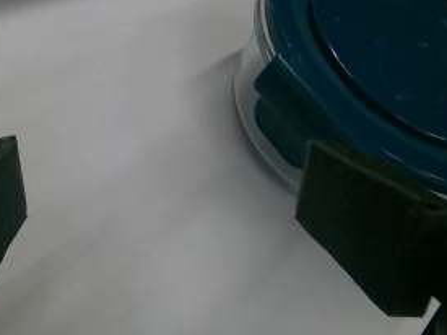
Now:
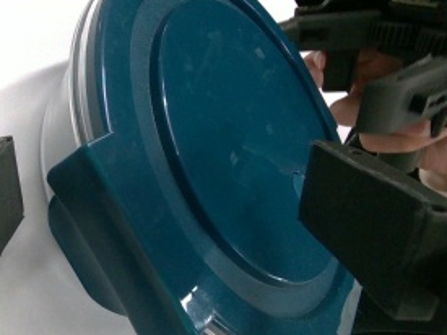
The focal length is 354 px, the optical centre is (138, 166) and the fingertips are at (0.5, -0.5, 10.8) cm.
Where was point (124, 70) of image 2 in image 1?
[290, 18]
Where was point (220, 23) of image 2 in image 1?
out of view
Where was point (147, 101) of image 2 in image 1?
[307, 31]
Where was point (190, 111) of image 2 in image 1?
[340, 29]
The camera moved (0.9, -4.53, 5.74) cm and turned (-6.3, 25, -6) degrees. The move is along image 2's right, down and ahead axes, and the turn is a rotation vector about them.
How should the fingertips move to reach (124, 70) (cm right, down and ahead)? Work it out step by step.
Match in image 1: (290, 18)
Lens distortion: small
Corrected for the turn = (290, 18) rotated by (6.3, -25, 6) degrees = (146, -6)
Parallax in y = -6 - 70 = -76 px
Pixels from centre = -6 - 166 = -172 px
Depth = (focal length * move down - pixels from centre * move ahead) / parallax = (354 * (-4.53) - (-172) * 5.74) / (-76) = (-1603.62 - (-987.28)) / (-76) = -616.34 / (-76) = 8.1 cm
Right of the camera = (x - centre x) * depth / focal length = (124 - 138) * 8.1 / 354 = -0.3 cm
Down from the camera = (y - centre y) * depth / focal length = (70 - 166) * 8.1 / 354 = -2.2 cm
Offset = (right, down, depth) - fingertips = (-0.3, -2.2, 8.1) - (0.5, -0.5, 10.8) = (-0.8, -1.7, -2.7) cm
Would closing now pinch that exact spot? no
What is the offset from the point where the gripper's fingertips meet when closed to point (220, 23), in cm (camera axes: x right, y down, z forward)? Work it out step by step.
Match in image 1: out of view, so can't triangulate
Depth by eye: about 12.2 cm
Right of the camera = (x - centre x) * depth / focal length = (220 - 138) * 12.2 / 354 = 2.8 cm
Down from the camera = (y - centre y) * depth / focal length = (23 - 166) * 12.2 / 354 = -4.9 cm
Offset = (right, down, depth) - fingertips = (2.8, -4.9, 12.2) - (0.5, -0.5, 10.8) = (2.3, -4.4, 1.4) cm
Would closing now pinch that exact spot? no
